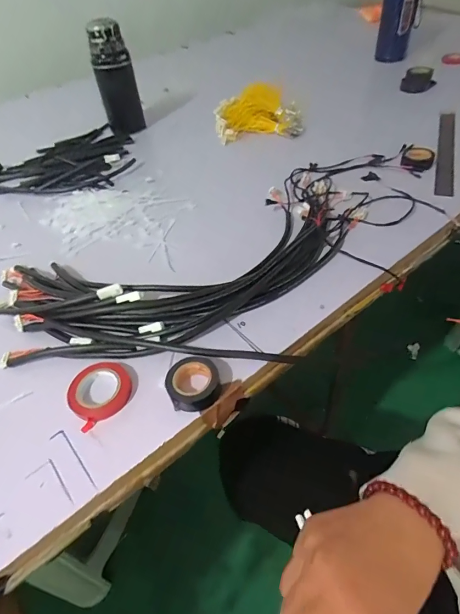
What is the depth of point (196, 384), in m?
0.338
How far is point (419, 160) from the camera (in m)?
0.570
